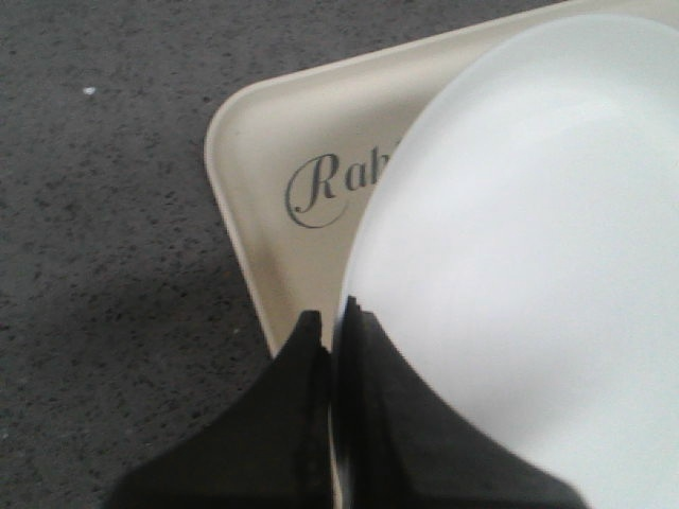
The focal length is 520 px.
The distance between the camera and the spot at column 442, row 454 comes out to 2.6 in.
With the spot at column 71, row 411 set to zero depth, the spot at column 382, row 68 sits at 2.2 in.
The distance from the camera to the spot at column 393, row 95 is 10.1 in.
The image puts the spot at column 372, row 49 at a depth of 10.2 in.
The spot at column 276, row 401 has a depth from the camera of 3.2 in.
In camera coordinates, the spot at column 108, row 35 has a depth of 9.2 in.
